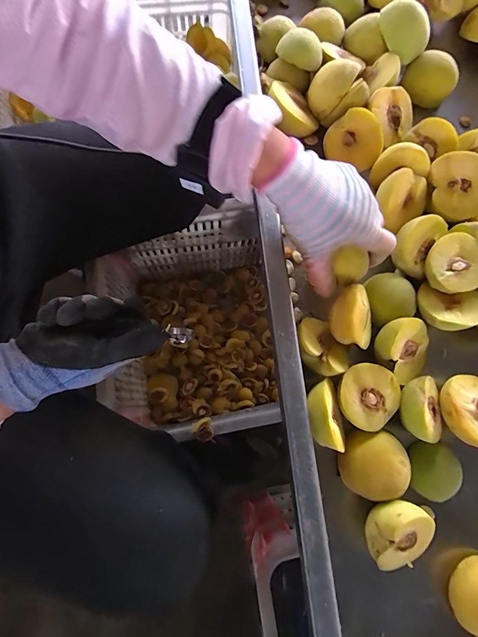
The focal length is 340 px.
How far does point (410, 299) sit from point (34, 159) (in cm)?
45.6

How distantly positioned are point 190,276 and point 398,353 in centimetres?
53.7

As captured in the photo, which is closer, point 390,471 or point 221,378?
point 390,471

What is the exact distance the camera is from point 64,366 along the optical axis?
0.271 m

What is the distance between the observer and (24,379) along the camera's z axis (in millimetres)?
266

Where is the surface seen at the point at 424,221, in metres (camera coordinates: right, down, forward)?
(0.199, -0.104, 0.363)

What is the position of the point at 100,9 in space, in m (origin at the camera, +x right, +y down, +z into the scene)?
(-0.092, -0.205, 0.221)

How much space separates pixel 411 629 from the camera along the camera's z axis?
1.025 ft

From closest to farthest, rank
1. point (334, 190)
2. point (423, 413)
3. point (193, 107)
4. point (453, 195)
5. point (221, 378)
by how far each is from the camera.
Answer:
point (193, 107) → point (334, 190) → point (423, 413) → point (453, 195) → point (221, 378)

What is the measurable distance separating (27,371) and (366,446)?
30.6 cm

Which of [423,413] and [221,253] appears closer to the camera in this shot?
[423,413]

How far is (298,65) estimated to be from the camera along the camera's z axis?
0.400 metres

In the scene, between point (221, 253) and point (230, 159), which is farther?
point (221, 253)

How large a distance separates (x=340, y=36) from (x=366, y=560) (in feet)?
2.075

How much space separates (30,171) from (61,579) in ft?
1.372

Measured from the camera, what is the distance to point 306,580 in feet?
0.890

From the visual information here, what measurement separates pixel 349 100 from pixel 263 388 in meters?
0.524

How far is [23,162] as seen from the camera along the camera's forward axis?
0.389 meters

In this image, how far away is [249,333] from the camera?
0.742m

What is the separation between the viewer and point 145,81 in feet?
0.793

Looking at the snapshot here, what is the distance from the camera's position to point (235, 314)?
0.753 m

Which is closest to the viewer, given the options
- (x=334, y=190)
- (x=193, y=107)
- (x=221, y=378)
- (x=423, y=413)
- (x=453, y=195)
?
(x=193, y=107)

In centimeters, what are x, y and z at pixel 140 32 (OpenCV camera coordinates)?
(-6.9, -19.9, 23.2)
